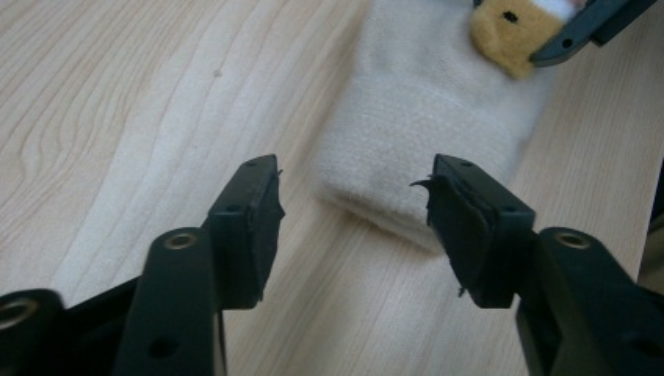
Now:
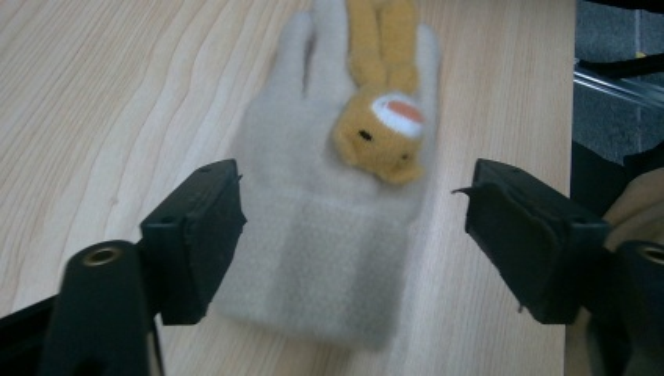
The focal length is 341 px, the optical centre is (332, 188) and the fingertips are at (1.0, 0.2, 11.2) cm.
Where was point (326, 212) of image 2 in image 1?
[445, 107]
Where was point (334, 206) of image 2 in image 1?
[454, 102]
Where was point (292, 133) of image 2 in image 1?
[424, 23]
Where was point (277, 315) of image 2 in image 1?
[381, 192]
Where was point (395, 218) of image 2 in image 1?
[510, 132]
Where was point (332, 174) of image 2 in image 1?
[460, 68]
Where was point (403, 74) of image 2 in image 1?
out of view
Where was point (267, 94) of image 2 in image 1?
out of view
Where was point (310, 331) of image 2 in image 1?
[400, 210]
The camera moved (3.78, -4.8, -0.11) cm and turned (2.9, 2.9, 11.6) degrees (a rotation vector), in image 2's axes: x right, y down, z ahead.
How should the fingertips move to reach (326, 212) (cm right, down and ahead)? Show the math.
Match in image 1: (445, 107)
Lens distortion: small
Corrected for the turn = (445, 107) rotated by (-2.9, -2.9, -11.6) degrees = (409, 107)
Shift in y = 107 - 212 = -105 px
Pixels from centre = 107 - 188 = -81 px
Depth = (focal length * move down - pixels from centre * move ahead) / shift = (341 * (-4.8) - (-81) * (-0.11)) / (-105) = (-1636.8 - 8.91) / (-105) = -1645.71 / (-105) = 15.7 cm
Right of the camera = (x - centre x) * depth / focal length = (326 - 332) * 15.7 / 341 = -0.3 cm
Down from the camera = (y - centre y) * depth / focal length = (212 - 188) * 15.7 / 341 = 1.1 cm
From the fingertips = (right, down, depth) - fingertips = (-0.3, 1.1, 15.7) - (1.0, 0.2, 11.2) = (-1.3, 0.9, 4.5) cm
Between the fingers? no
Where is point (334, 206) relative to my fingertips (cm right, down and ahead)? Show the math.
Match in image 1: (454, 102)
Lens distortion: small
Corrected for the turn = (454, 102) rotated by (-2.9, -2.9, -11.6) degrees = (416, 101)
Shift in y = 101 - 206 = -105 px
Pixels from centre = 101 - 188 = -87 px
Depth = (focal length * move down - pixels from centre * move ahead) / shift = (341 * (-4.8) - (-87) * (-0.11)) / (-105) = (-1636.8 - 9.57) / (-105) = -1646.37 / (-105) = 15.7 cm
Right of the camera = (x - centre x) * depth / focal length = (334 - 332) * 15.7 / 341 = 0.1 cm
Down from the camera = (y - centre y) * depth / focal length = (206 - 188) * 15.7 / 341 = 0.8 cm
From the fingertips = (right, down, depth) - fingertips = (0.1, 0.8, 15.7) - (1.0, 0.2, 11.2) = (-0.9, 0.6, 4.5) cm
Between the fingers? no
